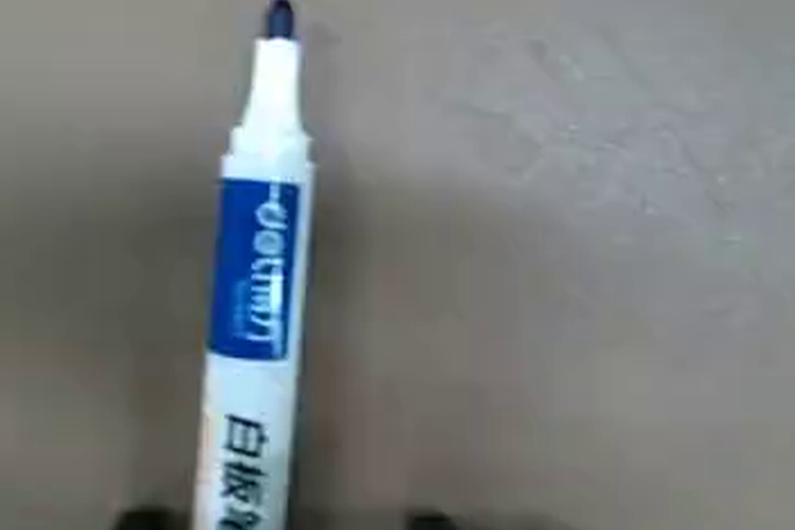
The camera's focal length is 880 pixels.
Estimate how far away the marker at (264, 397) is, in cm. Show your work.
True size ≈ 1.5 cm
Opposite edges: (203, 393), (298, 400)
Size in pixels = sqrt((298 - 203)^2 + (400 - 393)^2) = 95 px
Depth = focal length * true size / size in pixels = 880 * 1.5 / 95 = 13.9 cm
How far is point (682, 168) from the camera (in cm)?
14.6
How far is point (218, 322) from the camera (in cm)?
14.0
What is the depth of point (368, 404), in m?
0.150
